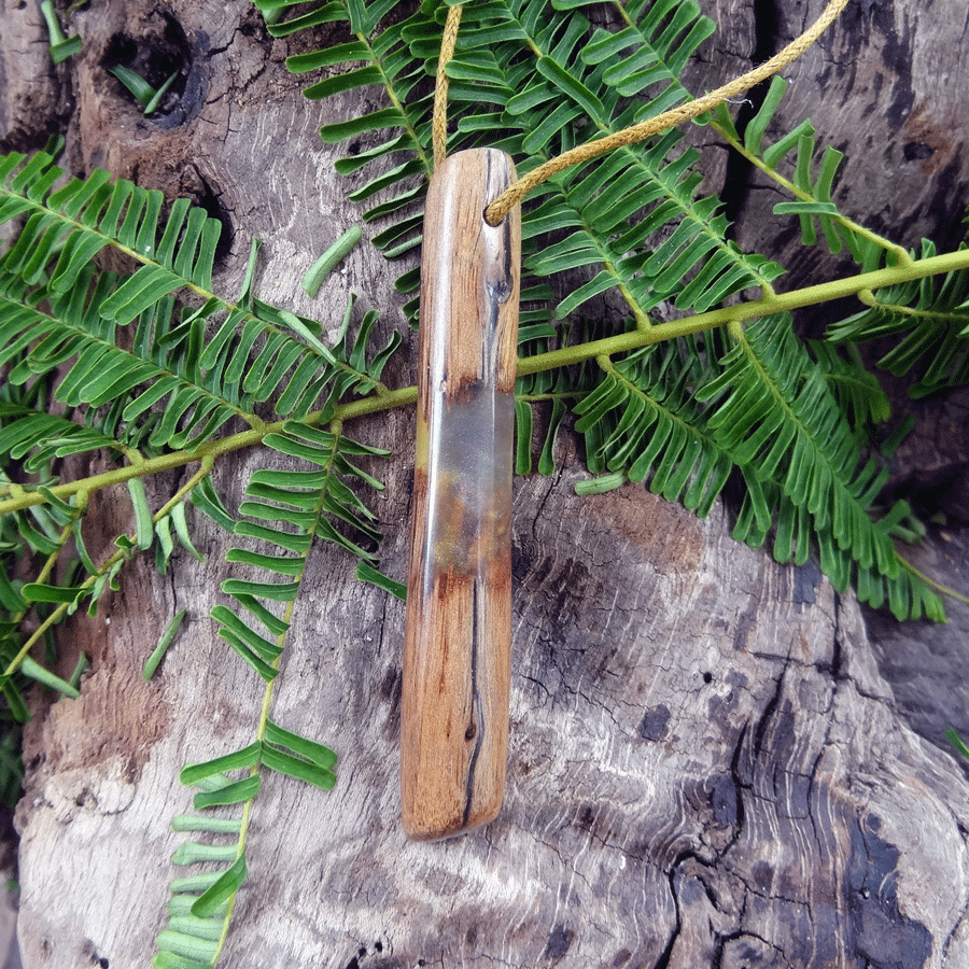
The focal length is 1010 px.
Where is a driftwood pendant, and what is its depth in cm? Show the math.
Position in the image: (460, 504)
Edges: (449, 832), (481, 149)
Apparent size = sqrt((481 - 449)**2 + (832 - 149)**2) = 684 px
Physical size ~ 6.1 cm
Distance from the camera = focal length * physical size / apparent size = 1010 * 6.1 / 684 = 9.0 cm
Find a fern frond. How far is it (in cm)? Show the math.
Position in the image: (802, 463)
Edges: (731, 327), (878, 597)
Apparent size = sqrt((878 - 731)**2 + (597 - 327)**2) = 307 px
Physical size ~ 3.2 cm
Distance from the camera = focal length * physical size / apparent size = 1010 * 3.2 / 307 = 10.5 cm
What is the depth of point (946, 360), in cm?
10.9
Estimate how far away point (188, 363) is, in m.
0.10
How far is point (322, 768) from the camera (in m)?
0.09
